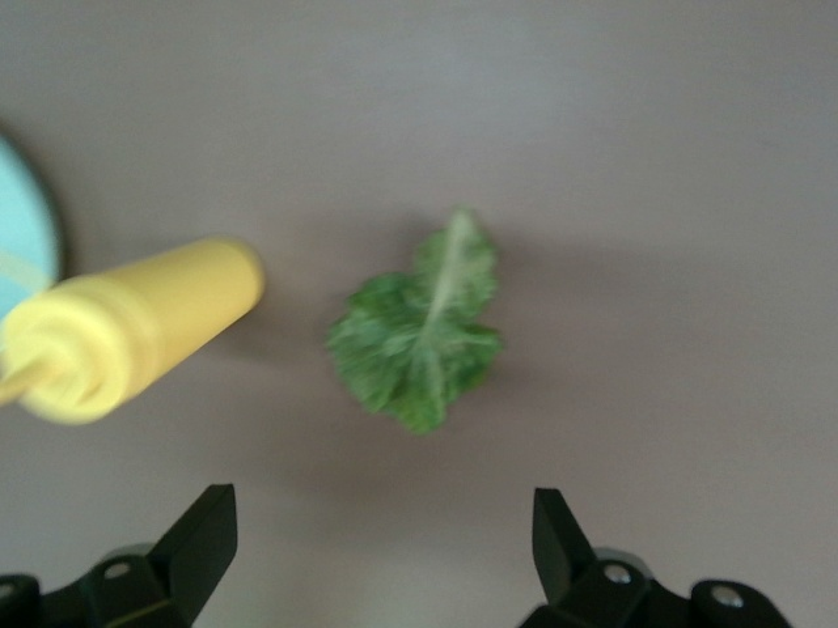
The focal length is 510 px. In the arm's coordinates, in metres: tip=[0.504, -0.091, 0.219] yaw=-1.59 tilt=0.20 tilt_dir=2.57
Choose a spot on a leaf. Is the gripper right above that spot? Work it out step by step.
Leaf: pixel (409, 347)
Spot straight below the gripper: (432, 326)
Error right in the image ≈ -0.017 m
Error up in the image ≈ -0.017 m
Image right, in the arm's axes = (cos(yaw), sin(yaw)) = (cos(-1.59), sin(-1.59)) = (-0.019, -1.000)
Image up, in the arm's axes = (-sin(yaw), cos(yaw)) = (1.000, -0.019)
Move = error right * image right + error up * image up = -0.017 * (-0.019, -1.000) + (-0.017) * (1.000, -0.019) = (-0.017, 0.017) m
New position = tip + move = (0.504, -0.091) + (-0.017, 0.017) = (0.487, -0.074) m
Length of the move = sqrt((-0.017)^2 + 0.017^2) = 0.024 m
Lined up (within 0.02 m)? 0.024 >= 0.02, so no
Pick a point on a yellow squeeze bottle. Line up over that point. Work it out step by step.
Yellow squeeze bottle: pixel (92, 340)
Spot straight below the gripper: (432, 326)
Error right in the image ≈ -0.138 m
Error up in the image ≈ 0.033 m, after correcting for the viewing angle (in raw pixels, the point is below the landing spot)
Image right, in the arm's axes = (cos(yaw), sin(yaw)) = (cos(-1.59), sin(-1.59)) = (-0.019, -1.000)
Image up, in the arm's axes = (-sin(yaw), cos(yaw)) = (1.000, -0.019)
Move = error right * image right + error up * image up = -0.138 * (-0.019, -1.000) + 0.033 * (1.000, -0.019) = (0.036, 0.137) m
New position = tip + move = (0.504, -0.091) + (0.036, 0.137) = (0.540, 0.046) m
Length of the move = sqrt(0.036^2 + 0.137^2) = 0.142 m
Lined up already (within 0.02 m)? 0.142 >= 0.02, so no
